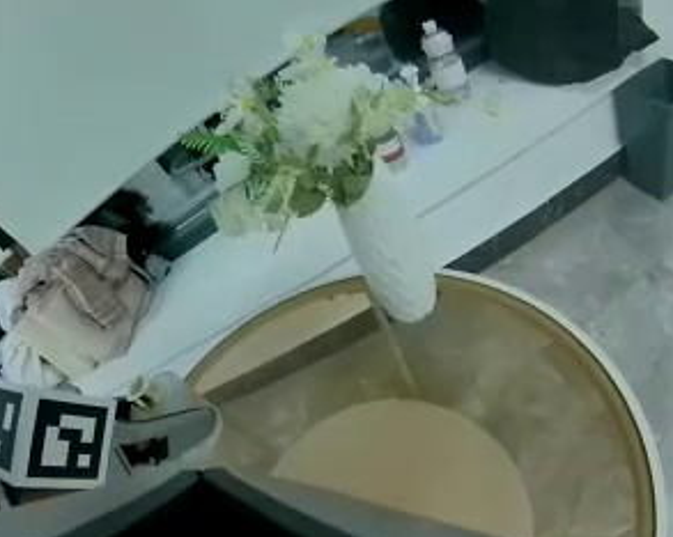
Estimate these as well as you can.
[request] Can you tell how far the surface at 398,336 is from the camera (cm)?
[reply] 58.8 centimeters
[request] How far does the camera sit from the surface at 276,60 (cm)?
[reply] 72.7 centimeters
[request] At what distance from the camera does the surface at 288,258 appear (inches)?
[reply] 30.4 inches
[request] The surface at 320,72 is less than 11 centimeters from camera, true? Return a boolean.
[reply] False
